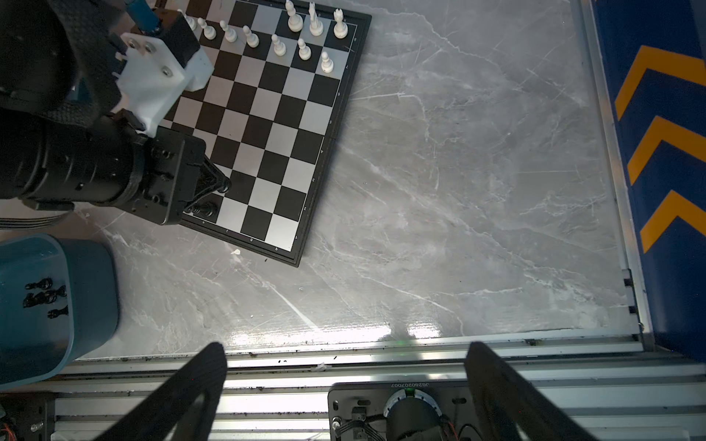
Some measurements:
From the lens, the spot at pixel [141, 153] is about 0.18 m away.
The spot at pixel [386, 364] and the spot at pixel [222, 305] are 0.23 m apart.
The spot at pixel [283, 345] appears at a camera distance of 0.33 m.
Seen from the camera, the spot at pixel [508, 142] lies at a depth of 0.31 m.
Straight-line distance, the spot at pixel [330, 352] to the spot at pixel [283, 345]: 0.06 m.
